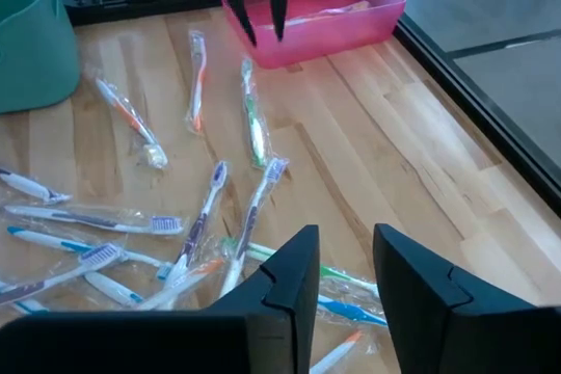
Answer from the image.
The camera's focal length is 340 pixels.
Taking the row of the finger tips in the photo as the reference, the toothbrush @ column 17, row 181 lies above it.
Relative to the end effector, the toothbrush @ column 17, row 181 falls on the left.
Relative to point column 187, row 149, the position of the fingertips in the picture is lower.
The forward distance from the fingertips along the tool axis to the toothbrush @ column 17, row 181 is 9 inches.
